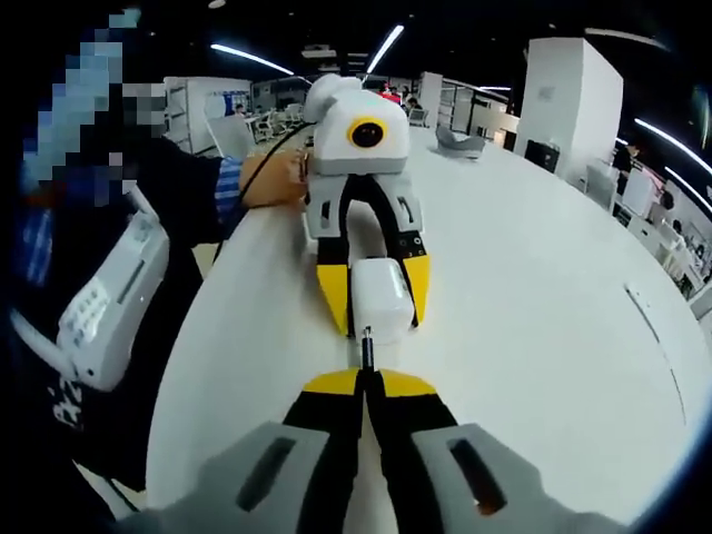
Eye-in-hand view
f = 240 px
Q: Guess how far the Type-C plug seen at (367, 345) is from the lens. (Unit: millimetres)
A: roughly 129 mm
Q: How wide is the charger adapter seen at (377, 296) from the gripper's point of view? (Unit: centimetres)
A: roughly 3.5 cm
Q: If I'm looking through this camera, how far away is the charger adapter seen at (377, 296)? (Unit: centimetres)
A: roughly 14.1 cm
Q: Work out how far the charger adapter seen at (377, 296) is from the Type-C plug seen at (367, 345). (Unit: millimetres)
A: roughly 30 mm
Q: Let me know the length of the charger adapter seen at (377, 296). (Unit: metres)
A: roughly 0.058 m
